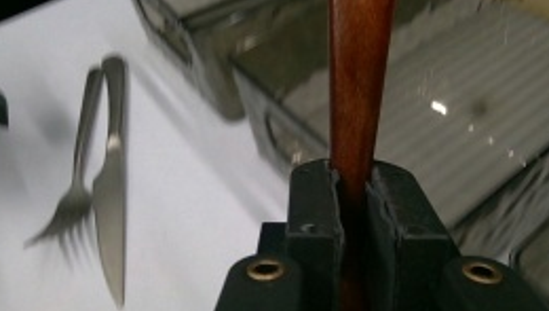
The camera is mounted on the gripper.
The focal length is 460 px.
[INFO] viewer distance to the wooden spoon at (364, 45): 8.3 cm
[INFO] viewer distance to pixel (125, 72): 38.7 cm
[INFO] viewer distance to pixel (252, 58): 26.1 cm
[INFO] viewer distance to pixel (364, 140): 9.1 cm
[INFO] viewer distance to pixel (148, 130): 33.7 cm
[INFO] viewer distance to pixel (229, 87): 30.3 cm
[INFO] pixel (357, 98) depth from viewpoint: 8.7 cm
